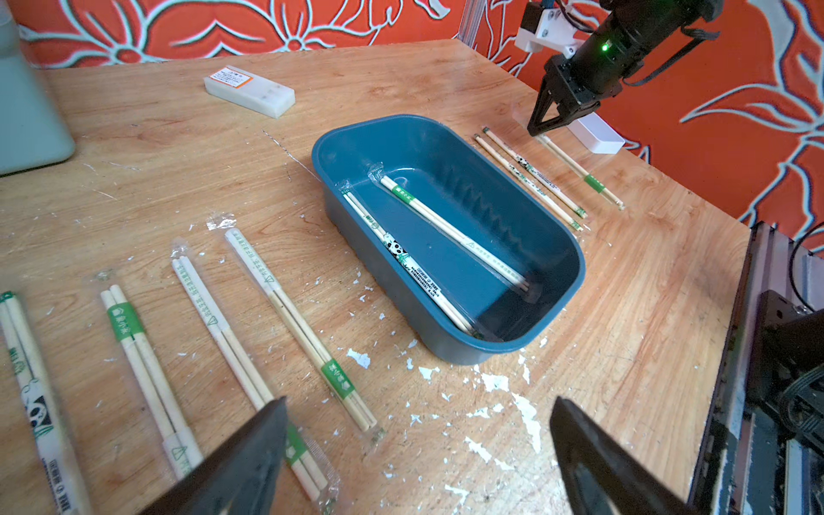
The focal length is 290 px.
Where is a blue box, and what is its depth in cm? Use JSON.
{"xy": [422, 154], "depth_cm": 34.8}
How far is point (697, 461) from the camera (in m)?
0.235
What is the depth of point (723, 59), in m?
0.485
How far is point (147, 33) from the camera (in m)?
0.381
